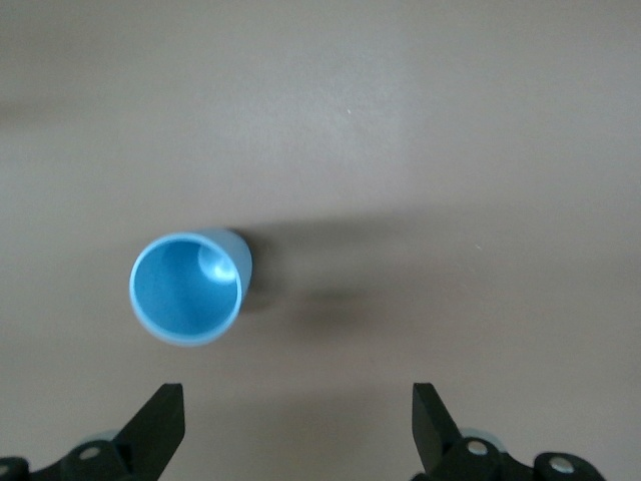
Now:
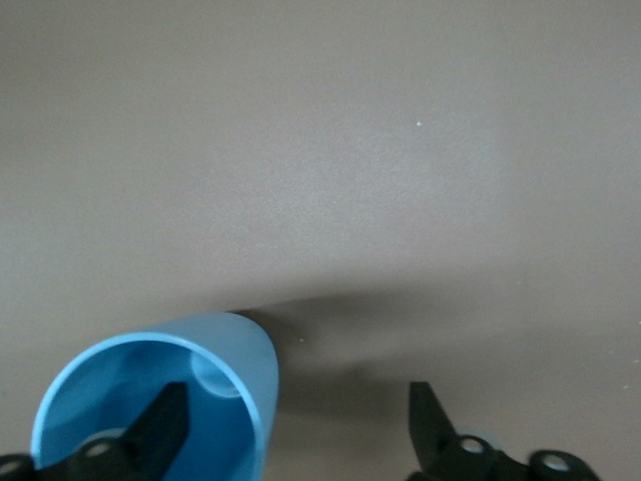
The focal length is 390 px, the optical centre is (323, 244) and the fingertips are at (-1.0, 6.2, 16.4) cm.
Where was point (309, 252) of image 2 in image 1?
[275, 193]
